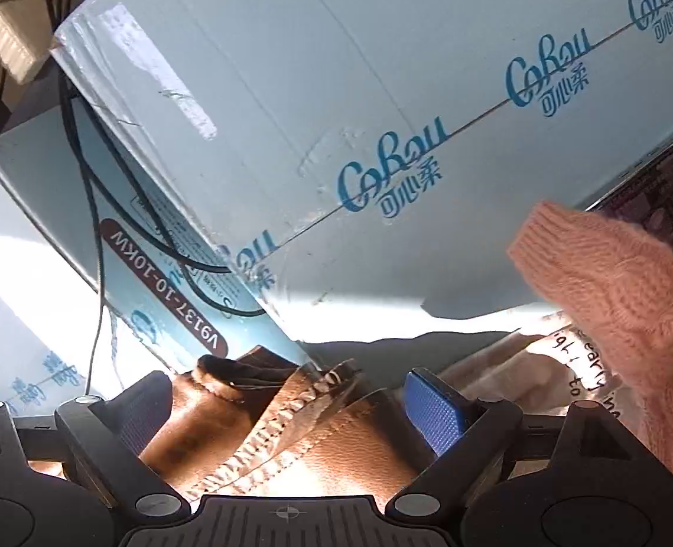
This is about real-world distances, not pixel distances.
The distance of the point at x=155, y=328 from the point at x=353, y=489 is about 15 centimeters.
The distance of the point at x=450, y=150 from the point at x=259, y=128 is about 8 centimeters.
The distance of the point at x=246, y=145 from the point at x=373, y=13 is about 7 centimeters.
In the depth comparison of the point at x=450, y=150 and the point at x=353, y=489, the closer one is the point at x=353, y=489.
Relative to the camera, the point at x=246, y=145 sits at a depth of 17 centimeters.
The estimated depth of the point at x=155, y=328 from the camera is 24 centimeters.
